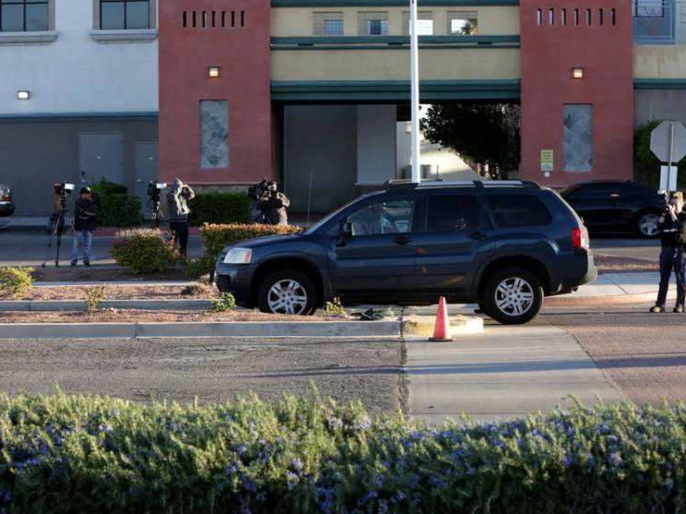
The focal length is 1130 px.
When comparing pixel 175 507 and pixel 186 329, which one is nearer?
pixel 175 507

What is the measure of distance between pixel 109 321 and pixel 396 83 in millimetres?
20663

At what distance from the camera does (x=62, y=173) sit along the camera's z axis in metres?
38.2

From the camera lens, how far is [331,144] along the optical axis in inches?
1587

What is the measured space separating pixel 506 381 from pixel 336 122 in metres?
30.4

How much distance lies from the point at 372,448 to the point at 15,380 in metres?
6.32

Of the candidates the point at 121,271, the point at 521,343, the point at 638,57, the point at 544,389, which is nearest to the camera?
the point at 544,389

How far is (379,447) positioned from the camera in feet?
16.7

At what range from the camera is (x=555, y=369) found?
11064 mm

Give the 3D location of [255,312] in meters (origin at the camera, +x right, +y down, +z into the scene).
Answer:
(-1.10, 0.69, 14.21)

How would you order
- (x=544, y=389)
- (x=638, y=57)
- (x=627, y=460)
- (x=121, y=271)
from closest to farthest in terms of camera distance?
1. (x=627, y=460)
2. (x=544, y=389)
3. (x=121, y=271)
4. (x=638, y=57)

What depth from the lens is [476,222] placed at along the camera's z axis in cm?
1520

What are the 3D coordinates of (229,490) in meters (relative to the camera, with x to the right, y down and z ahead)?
(-0.49, 1.01, 4.93)

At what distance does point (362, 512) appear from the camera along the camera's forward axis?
478 centimetres

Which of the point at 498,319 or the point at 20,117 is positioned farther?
the point at 20,117

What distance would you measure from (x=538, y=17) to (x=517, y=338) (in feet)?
69.1

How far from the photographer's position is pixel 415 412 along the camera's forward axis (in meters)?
9.14

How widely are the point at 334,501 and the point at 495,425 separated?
0.93 m

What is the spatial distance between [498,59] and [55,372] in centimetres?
2413

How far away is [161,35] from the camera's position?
108 ft

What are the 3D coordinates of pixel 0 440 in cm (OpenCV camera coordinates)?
(-158, 85, 527)

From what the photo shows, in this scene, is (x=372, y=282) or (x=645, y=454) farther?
(x=372, y=282)

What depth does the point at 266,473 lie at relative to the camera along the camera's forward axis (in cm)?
490
